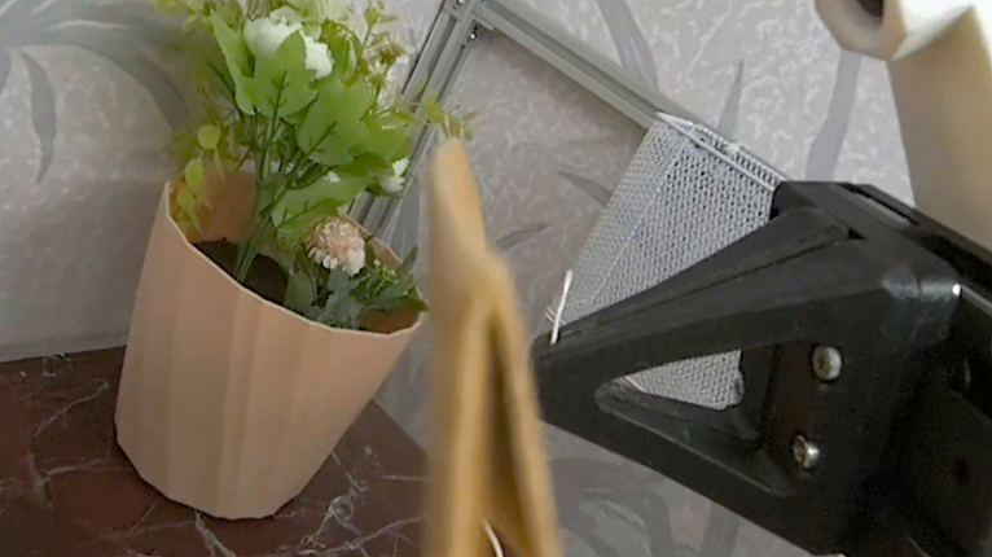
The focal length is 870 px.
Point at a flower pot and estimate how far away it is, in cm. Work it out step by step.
Position in the image: (242, 386)
Edges: (131, 322), (341, 436)
Size in the image = √((341 - 131)² + (436 - 322)²) = 239 px
Actual size ≈ 16.2 cm
Depth = focal length · actual size / size in the image = 870 · 16.2 / 239 = 59.0 cm
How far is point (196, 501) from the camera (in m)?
0.628
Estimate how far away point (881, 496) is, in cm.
19.4
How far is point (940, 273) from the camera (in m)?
0.180
